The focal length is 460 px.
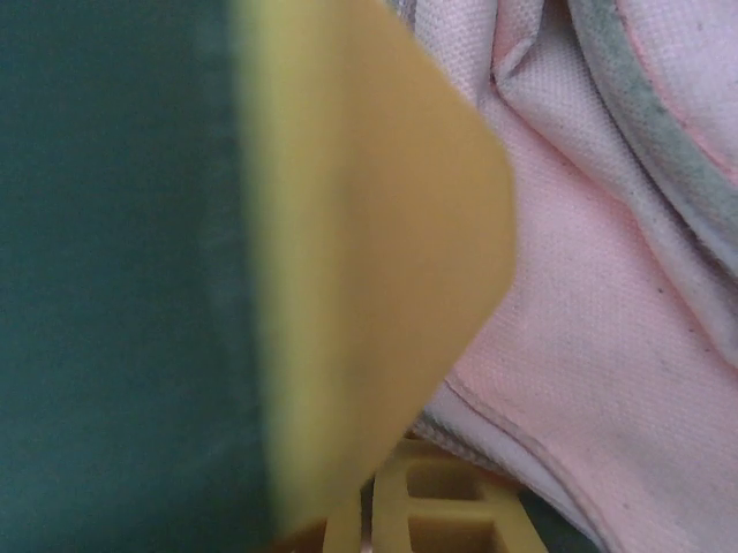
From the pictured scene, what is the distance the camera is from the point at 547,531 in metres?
0.055

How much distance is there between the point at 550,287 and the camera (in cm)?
8.2

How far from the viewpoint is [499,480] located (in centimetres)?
6.5

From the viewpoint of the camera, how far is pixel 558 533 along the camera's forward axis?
0.178 feet

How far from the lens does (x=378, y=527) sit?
56 millimetres

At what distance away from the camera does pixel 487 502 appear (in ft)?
0.200

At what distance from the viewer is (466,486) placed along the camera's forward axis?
0.227ft

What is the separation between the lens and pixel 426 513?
0.194 feet
